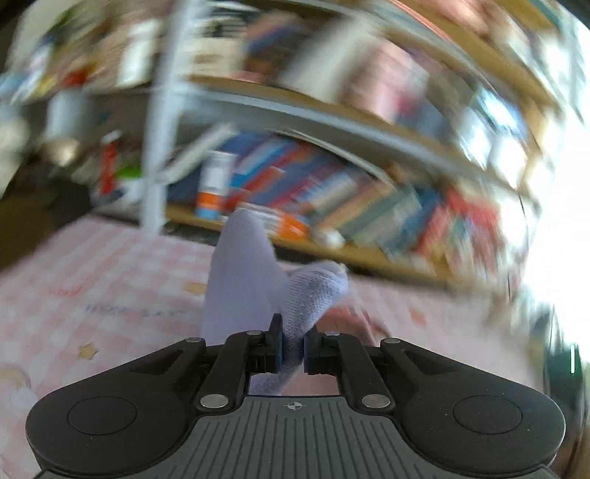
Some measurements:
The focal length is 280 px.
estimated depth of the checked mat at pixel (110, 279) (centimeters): 35
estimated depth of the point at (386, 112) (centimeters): 46
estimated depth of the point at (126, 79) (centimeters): 38
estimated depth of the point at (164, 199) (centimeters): 52
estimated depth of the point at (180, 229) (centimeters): 59
